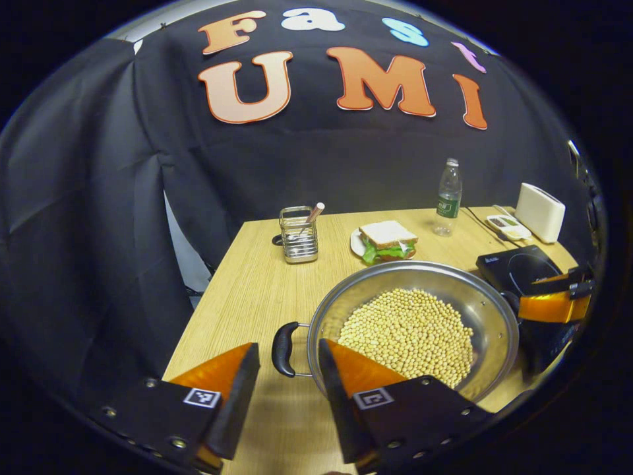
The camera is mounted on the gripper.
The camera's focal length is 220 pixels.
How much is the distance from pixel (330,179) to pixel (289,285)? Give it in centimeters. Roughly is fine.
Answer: 50 centimeters.
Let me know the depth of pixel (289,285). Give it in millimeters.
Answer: 375 millimeters.
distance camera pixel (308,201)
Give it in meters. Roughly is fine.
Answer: 0.78 meters.
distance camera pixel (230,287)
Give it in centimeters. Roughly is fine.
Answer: 37 centimeters.
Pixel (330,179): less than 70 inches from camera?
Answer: Yes.
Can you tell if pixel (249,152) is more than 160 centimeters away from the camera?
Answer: No.
